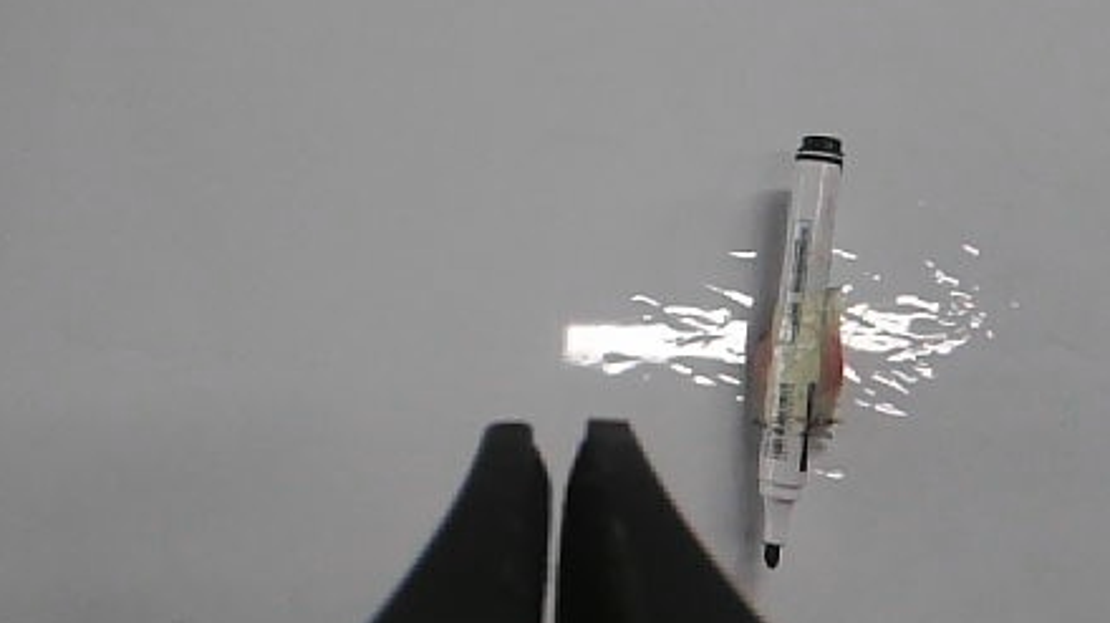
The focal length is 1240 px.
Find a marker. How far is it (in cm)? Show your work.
Location: (798, 412)
Endpoints: (791, 514), (807, 138)
Size in the image = sqrt((807 - 791)**2 + (514 - 138)**2) = 376 px
Actual size ~ 11.9 cm
Depth = focal length * actual size / size in the image = 1240 * 11.9 / 376 = 39.2 cm
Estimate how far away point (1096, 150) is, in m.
0.438
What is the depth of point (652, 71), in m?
0.434
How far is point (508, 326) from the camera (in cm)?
41.4
